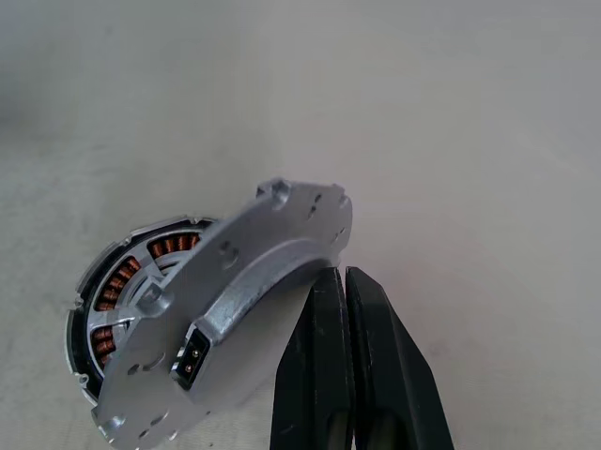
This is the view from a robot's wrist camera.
[request] What depth does the camera see point (106, 391) at?
A. 31.5 cm
B. 7.0 cm
C. 14.8 cm
D. 3.3 cm
[reply] B
[request] What depth does the camera see point (76, 221) at?
A. 22.0 cm
B. 13.1 cm
[reply] A
[request] What depth does the camera see point (569, 434) at?
A. 15.6 cm
B. 22.0 cm
[reply] A
[request] What depth does the camera see point (261, 325) at?
A. 16.8 cm
B. 9.0 cm
[reply] B
[request] What depth does the camera see point (186, 304) at?
A. 3.5 cm
B. 7.2 cm
C. 14.9 cm
[reply] B
